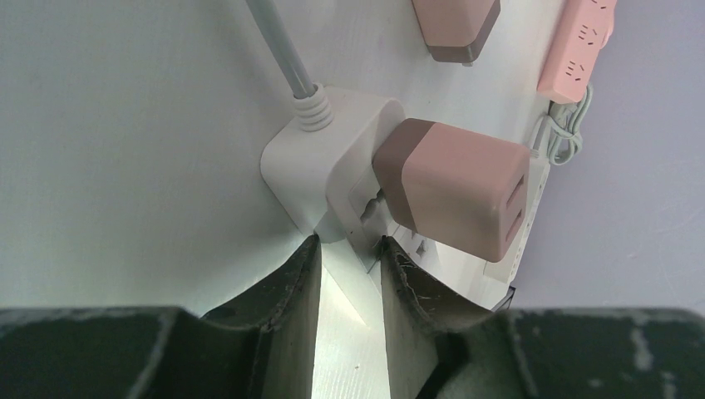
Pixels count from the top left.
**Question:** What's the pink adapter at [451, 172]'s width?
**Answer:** About 5.4 centimeters

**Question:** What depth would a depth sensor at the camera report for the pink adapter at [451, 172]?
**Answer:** About 10.9 centimeters

